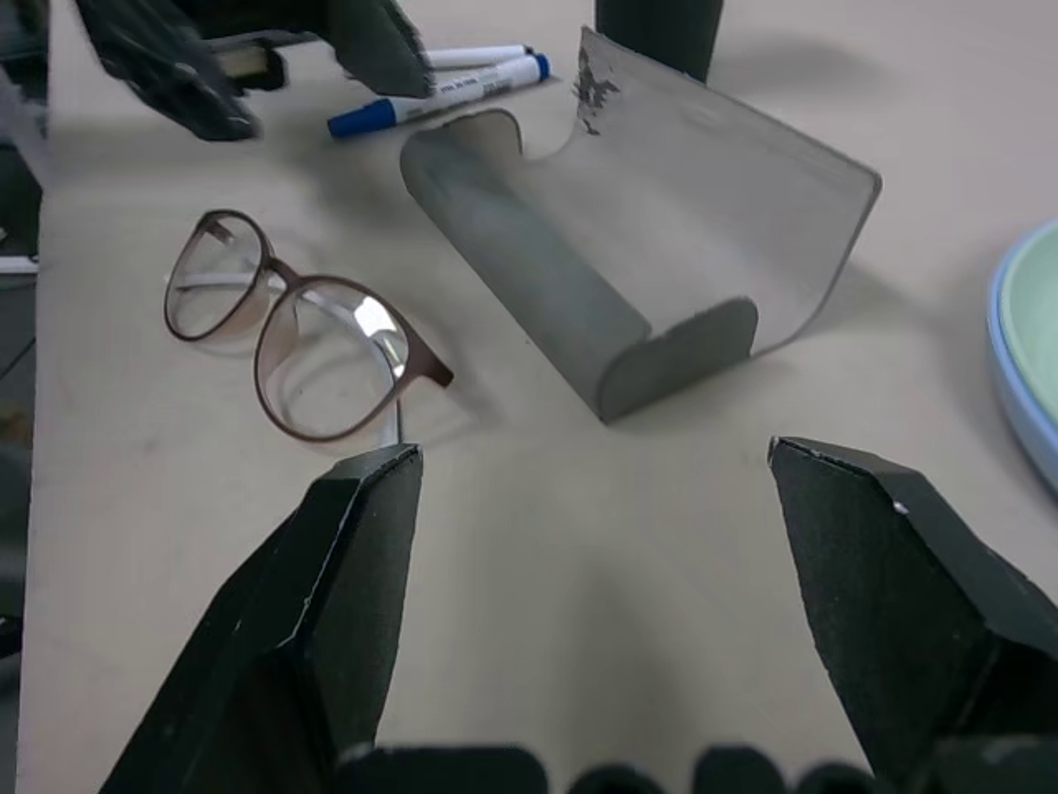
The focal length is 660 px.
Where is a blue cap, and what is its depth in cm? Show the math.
Pixel: (376, 116)
Endpoints: (329, 132), (392, 111)
Size in the image = √((392 - 329)² + (132 - 111)²) = 66 px
Physical size ≈ 3.1 cm
Depth = focal length × physical size / size in the image = 660 × 3.1 / 66 = 31.0 cm
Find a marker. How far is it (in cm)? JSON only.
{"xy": [531, 70], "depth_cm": 33.5}
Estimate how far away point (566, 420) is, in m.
0.183
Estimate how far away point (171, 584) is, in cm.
15.2
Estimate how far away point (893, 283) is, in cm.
21.6
